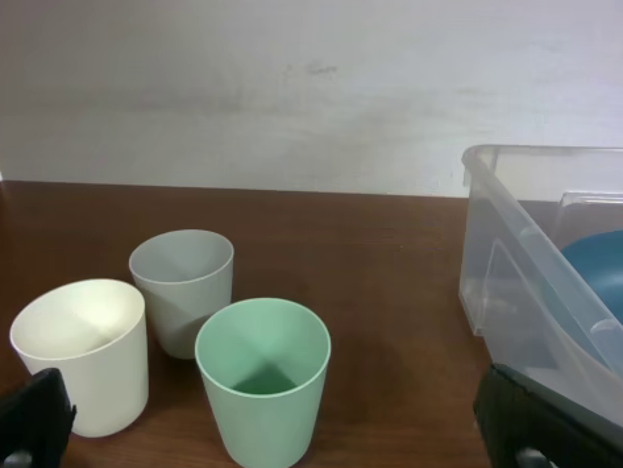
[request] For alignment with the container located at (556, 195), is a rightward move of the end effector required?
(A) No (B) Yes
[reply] (B) Yes
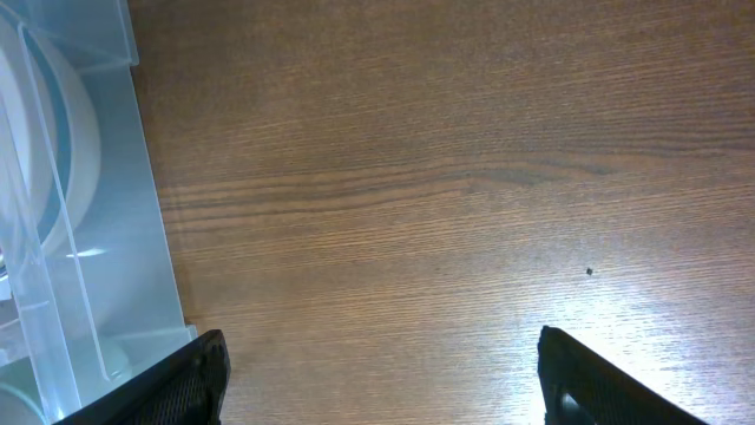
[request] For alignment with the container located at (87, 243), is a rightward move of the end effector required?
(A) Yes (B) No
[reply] (B) No
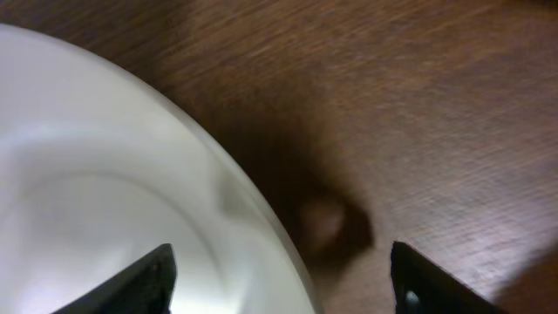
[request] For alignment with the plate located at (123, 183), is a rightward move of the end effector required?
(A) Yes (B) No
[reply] (B) No
